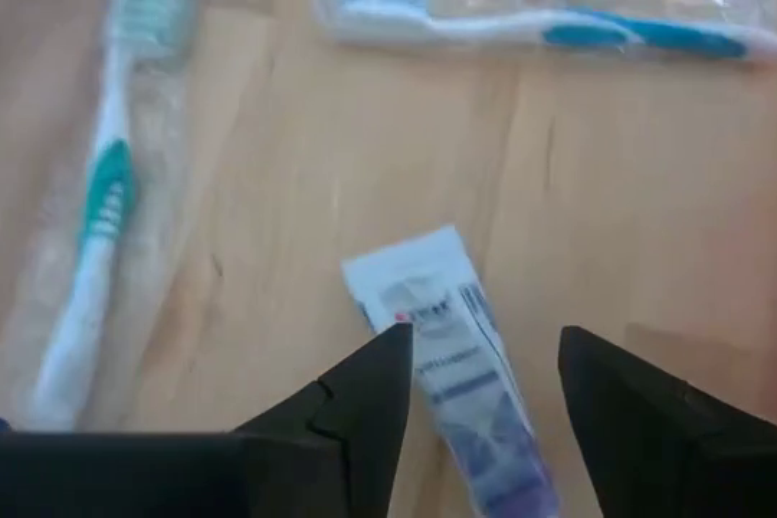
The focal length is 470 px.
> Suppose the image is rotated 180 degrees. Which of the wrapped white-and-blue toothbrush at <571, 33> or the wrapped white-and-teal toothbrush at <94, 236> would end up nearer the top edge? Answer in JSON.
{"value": "the wrapped white-and-teal toothbrush"}
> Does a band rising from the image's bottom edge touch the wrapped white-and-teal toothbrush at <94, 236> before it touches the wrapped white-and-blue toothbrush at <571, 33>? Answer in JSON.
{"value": "yes"}
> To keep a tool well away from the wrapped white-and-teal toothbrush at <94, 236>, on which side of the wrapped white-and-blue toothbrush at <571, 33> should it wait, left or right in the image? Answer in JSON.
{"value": "right"}
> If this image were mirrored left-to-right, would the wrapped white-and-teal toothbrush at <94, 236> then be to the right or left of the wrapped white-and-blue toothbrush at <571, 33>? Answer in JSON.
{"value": "right"}
